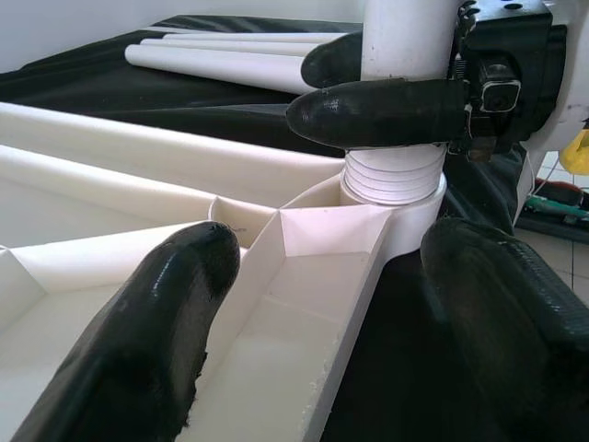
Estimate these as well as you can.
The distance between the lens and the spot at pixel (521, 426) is 0.06 m.
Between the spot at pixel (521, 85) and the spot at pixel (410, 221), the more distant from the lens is the spot at pixel (410, 221).
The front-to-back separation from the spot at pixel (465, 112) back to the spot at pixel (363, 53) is 0.02 m.
